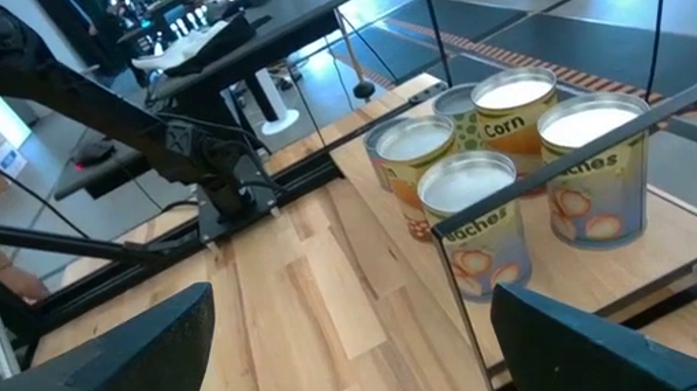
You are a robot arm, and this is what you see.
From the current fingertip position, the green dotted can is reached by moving 13.9 cm right, 0.6 cm up and 40.8 cm forward.
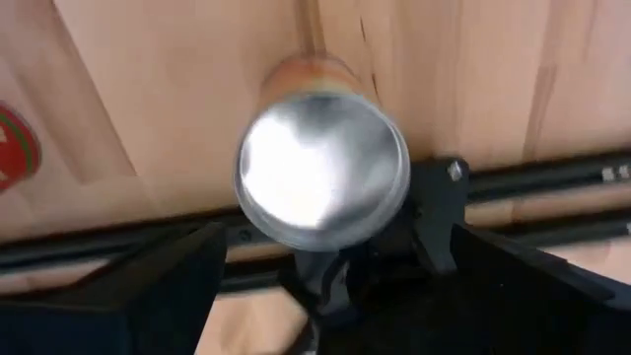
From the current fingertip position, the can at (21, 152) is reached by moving 19.7 cm left, 0.1 cm up and 10.0 cm forward.
